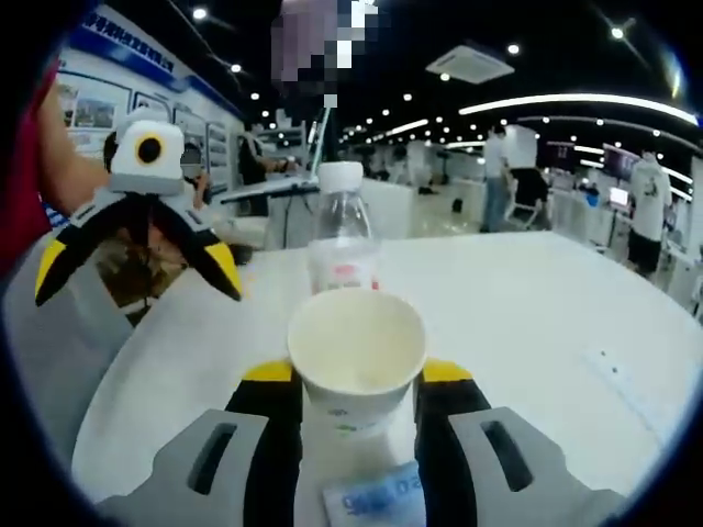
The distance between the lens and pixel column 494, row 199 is 285.4 cm.
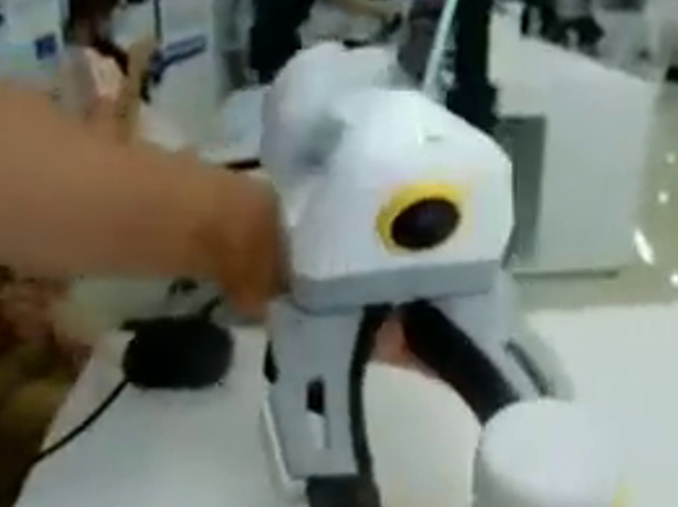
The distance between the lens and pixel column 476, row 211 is 16.1 cm.
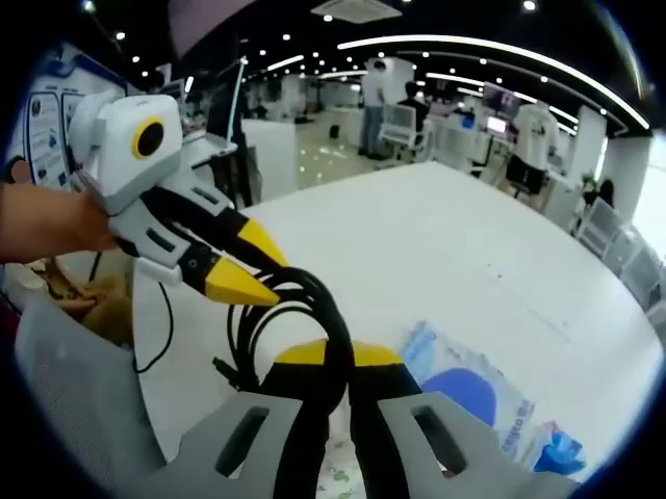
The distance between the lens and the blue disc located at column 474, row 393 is 17.7 cm.
